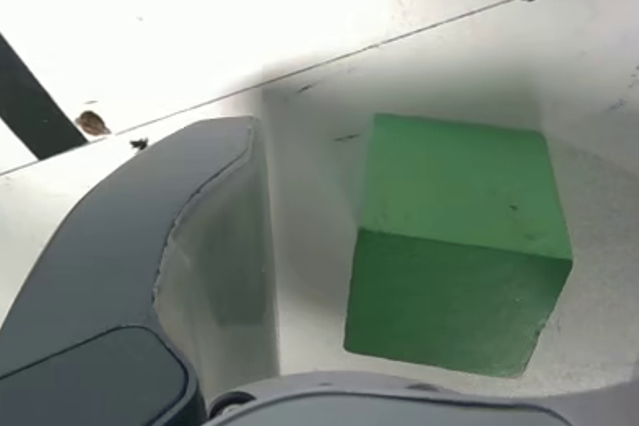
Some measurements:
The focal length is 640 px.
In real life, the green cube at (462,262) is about 53 mm long.
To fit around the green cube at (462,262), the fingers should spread 36 mm.
